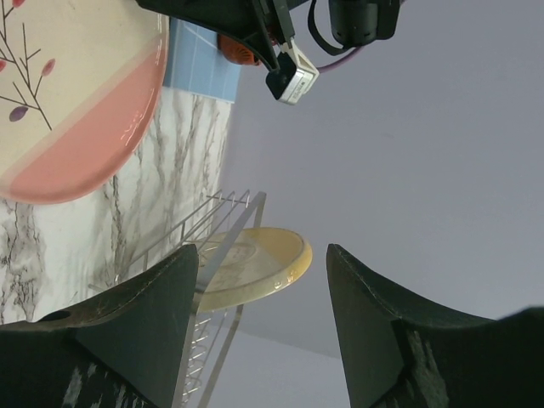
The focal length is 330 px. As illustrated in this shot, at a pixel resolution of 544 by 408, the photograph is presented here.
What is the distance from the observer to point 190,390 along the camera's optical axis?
2.029ft

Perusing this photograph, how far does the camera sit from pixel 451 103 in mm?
632

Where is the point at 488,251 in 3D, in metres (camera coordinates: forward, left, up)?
(0.685, -0.444, -0.094)

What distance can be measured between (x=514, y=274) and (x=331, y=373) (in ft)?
1.457

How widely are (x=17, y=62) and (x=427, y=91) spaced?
2.104 feet

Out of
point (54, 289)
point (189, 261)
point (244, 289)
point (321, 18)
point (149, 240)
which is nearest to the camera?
point (189, 261)

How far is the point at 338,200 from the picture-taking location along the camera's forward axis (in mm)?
713

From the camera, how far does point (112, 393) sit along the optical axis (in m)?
0.072

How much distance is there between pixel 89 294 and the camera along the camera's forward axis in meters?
0.325

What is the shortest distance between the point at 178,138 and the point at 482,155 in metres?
0.570

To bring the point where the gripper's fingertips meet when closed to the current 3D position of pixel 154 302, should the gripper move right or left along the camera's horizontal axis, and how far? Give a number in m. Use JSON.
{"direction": "left", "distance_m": 0.028}

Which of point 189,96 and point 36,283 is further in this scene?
point 189,96

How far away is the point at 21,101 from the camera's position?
199 mm

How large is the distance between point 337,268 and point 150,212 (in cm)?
35.2

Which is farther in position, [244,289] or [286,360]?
[286,360]

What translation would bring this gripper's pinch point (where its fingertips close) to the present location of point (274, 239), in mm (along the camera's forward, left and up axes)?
(305, -7, -26)

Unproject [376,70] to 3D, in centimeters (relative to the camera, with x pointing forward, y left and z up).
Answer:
(64.2, -19.9, 26.2)

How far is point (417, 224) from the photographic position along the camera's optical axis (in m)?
0.697

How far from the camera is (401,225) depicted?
2.308 feet

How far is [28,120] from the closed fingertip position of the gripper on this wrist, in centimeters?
17.5

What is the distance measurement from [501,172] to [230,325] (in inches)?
26.95

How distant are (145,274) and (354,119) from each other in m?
0.630

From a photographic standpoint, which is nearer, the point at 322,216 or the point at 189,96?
the point at 189,96

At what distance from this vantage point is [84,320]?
0.069 m

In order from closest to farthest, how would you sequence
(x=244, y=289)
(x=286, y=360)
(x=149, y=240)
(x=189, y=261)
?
(x=189, y=261) < (x=244, y=289) < (x=149, y=240) < (x=286, y=360)

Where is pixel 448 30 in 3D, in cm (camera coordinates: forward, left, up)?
(60.5, -32.0, 32.2)

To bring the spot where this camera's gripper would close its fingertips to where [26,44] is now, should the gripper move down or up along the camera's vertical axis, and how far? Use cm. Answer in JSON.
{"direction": "up", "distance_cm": 11.4}
